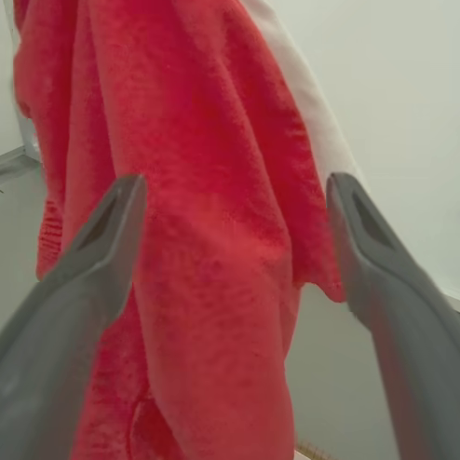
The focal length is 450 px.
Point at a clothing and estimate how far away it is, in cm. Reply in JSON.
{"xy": [154, 97], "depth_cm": 13.9}
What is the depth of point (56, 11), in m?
0.142
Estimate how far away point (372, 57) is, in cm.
57.6
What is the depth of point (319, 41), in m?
0.607
